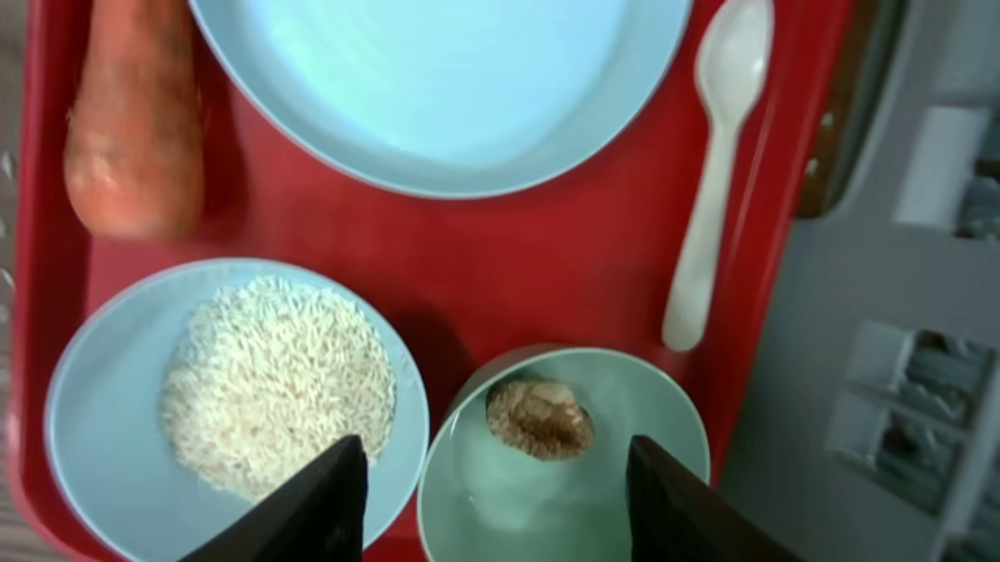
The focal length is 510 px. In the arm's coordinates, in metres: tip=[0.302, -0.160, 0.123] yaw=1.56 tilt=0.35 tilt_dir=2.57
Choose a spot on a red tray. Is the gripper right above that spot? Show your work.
Red tray: pixel (536, 266)
Going straight down, the gripper lands at: (441, 313)
Gap right in the picture ≈ 0.042 m
Gap up in the picture ≈ 0.020 m
Picture right, in the arm's axes = (cos(yaw), sin(yaw)) = (cos(1.56), sin(1.56)) = (0.011, 1.000)
Picture up, in the arm's axes = (-sin(yaw), cos(yaw)) = (-1.000, 0.011)
Move = gap right · picture right + gap up · picture up = 0.042 · (0.011, 1.000) + 0.020 · (-1.000, 0.011) = (-0.020, 0.042) m
Goal = tip + move = (0.302, -0.160) + (-0.020, 0.042) = (0.282, -0.118) m
Length of the move = √((-0.020)² + 0.042²) = 0.047 m
Lined up (within 0.02 m)? 0.047 ≥ 0.02, so no
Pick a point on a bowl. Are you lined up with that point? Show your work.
Bowl: pixel (144, 501)
Going straight down, the gripper lands at: (441, 313)
Gap right in the picture ≈ -0.112 m
Gap up in the picture ≈ -0.062 m
Picture right, in the arm's axes = (cos(yaw), sin(yaw)) = (cos(1.56), sin(1.56)) = (0.011, 1.000)
Picture up, in the arm's axes = (-sin(yaw), cos(yaw)) = (-1.000, 0.011)
Move = gap right · picture right + gap up · picture up = -0.112 · (0.011, 1.000) + (-0.062) · (-1.000, 0.011) = (0.061, -0.113) m
Goal = tip + move = (0.302, -0.160) + (0.061, -0.113) = (0.363, -0.273) m
Length of the move = √(0.061² + (-0.113)²) = 0.128 m
Lined up (within 0.02 m)? 0.128 ≥ 0.02, so no
